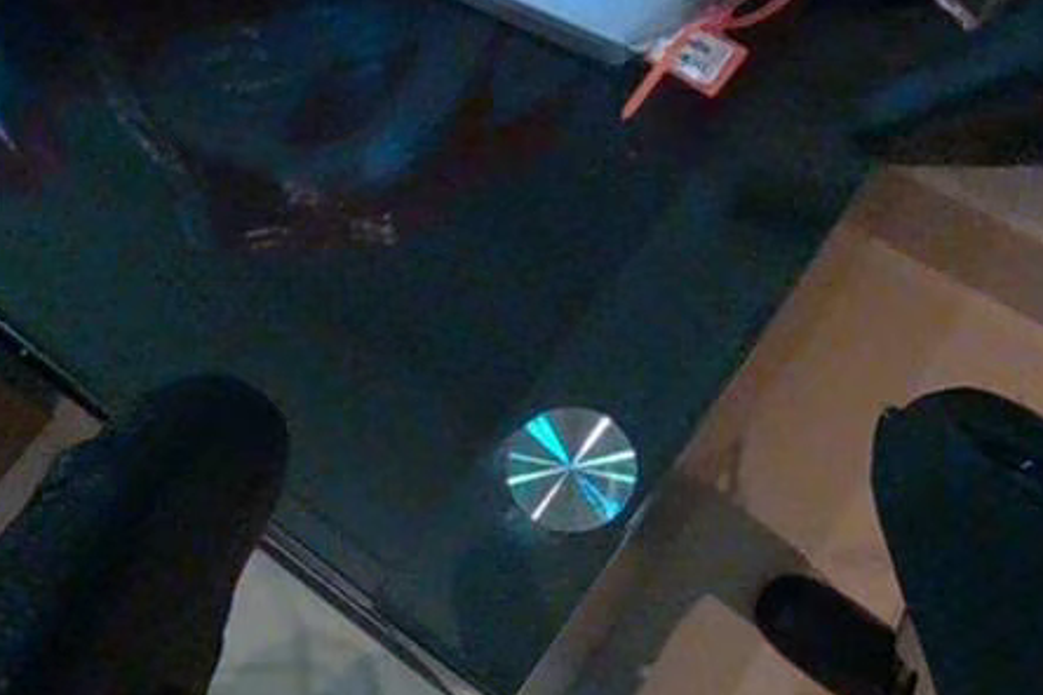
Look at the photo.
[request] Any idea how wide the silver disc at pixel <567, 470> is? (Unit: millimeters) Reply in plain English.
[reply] A grasp on the silver disc at pixel <567, 470> requires a jaw opening of about 29 mm.
